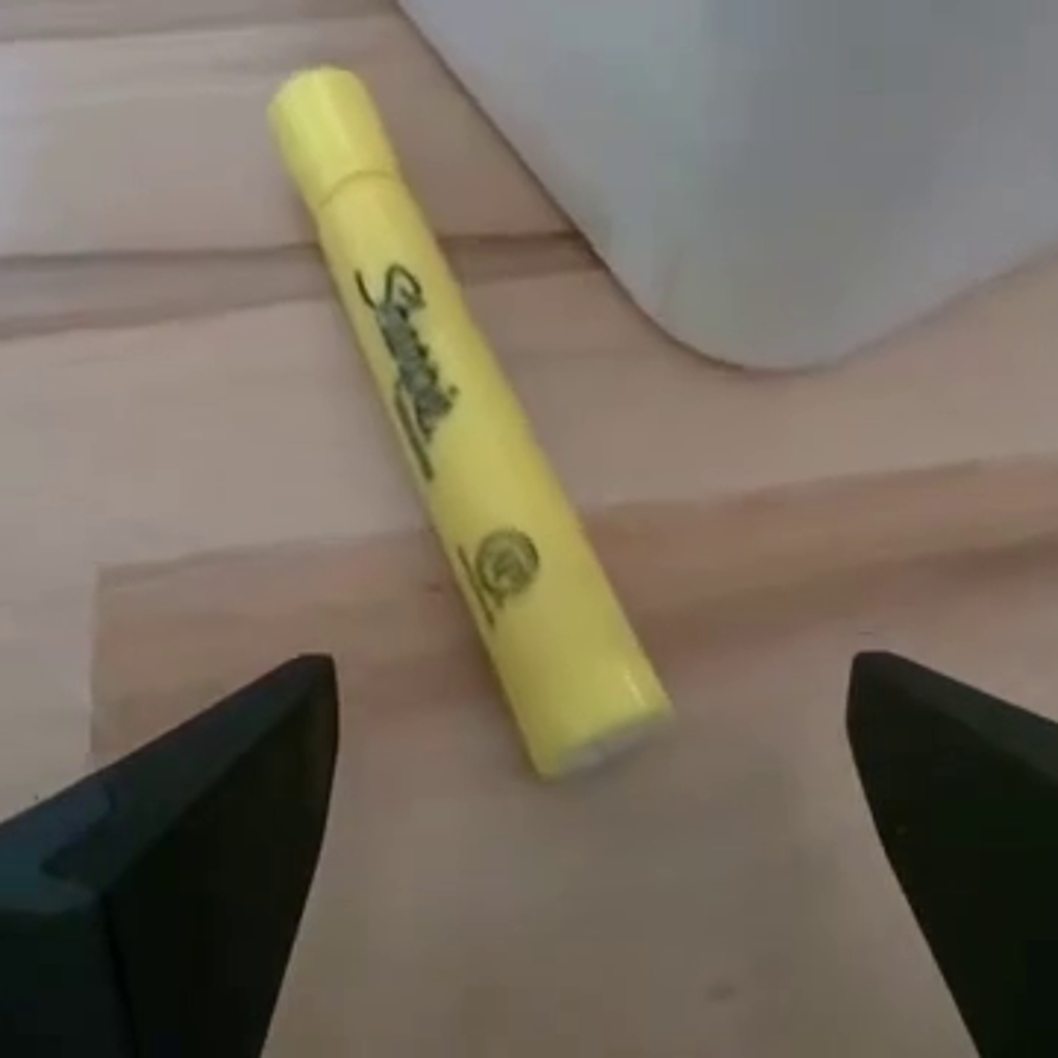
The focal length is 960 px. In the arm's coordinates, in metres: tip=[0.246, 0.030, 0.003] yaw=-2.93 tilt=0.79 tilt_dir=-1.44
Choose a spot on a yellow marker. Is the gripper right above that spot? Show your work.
Yellow marker: at (577, 674)
Spot straight below the gripper: (602, 708)
Offset right in the image: about -0.003 m
Offset up in the image: about 0.005 m
Image right, in the arm's axes = (cos(yaw), sin(yaw)) = (cos(-2.93), sin(-2.93)) = (-0.978, -0.210)
Image up, in the arm's axes = (-sin(yaw), cos(yaw)) = (0.210, -0.978)
Move = offset right * image right + offset up * image up = -0.003 * (-0.978, -0.210) + 0.005 * (0.210, -0.978) = (0.004, -0.004) m
Goal = tip + move = (0.246, 0.030) + (0.004, -0.004) = (0.250, 0.026) m
Length of the move = sqrt(0.004^2 + (-0.004)^2) = 0.006 m
Lined up (within 0.02 m)? 0.006 < 0.02, so yes
